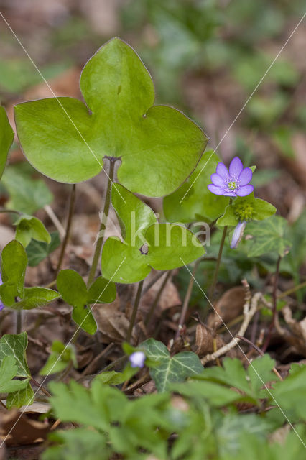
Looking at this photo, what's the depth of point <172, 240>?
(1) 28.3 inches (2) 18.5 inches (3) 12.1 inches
3
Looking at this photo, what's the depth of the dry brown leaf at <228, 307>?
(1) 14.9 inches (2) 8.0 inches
1
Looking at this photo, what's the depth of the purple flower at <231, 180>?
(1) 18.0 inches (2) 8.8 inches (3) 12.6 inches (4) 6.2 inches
3
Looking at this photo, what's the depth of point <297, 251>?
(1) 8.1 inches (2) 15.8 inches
2
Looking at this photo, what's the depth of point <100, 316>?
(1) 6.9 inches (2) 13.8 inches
2
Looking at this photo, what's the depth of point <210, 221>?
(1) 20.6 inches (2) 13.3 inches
2
